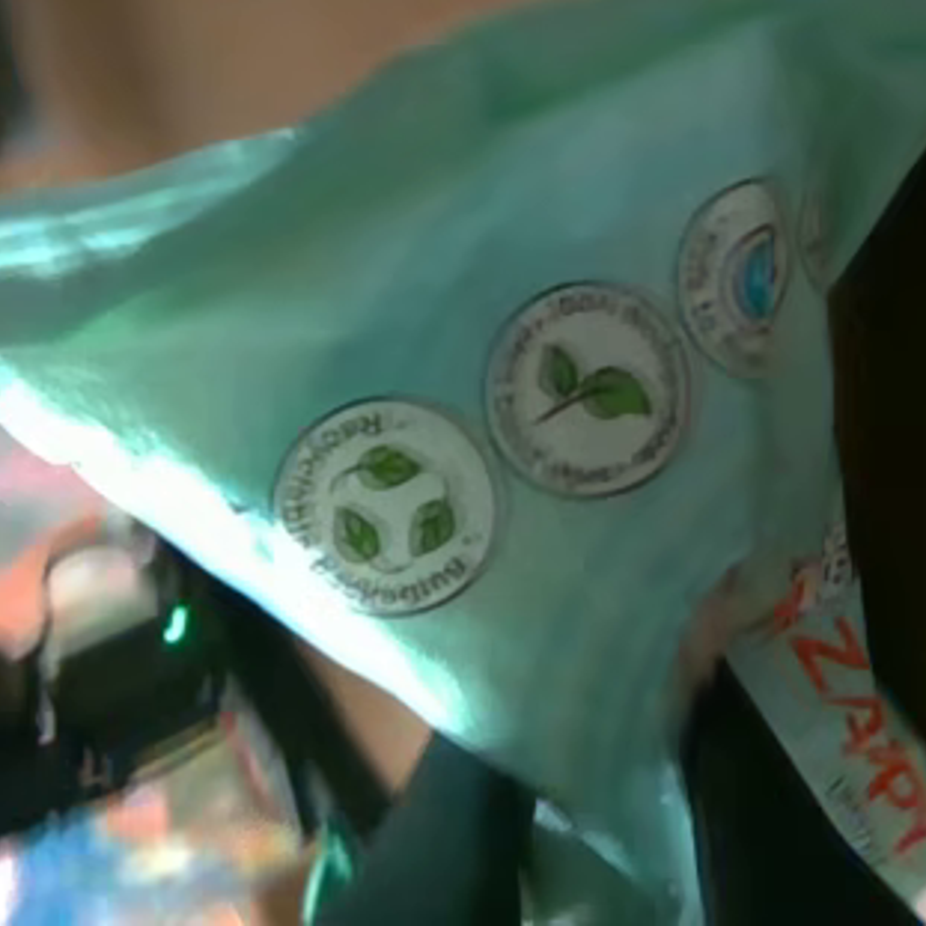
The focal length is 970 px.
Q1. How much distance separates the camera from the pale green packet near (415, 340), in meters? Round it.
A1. Looks like 0.08 m.

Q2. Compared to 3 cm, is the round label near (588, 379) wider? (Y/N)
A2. N

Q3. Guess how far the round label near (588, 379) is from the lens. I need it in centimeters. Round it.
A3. Its depth is about 8 cm.

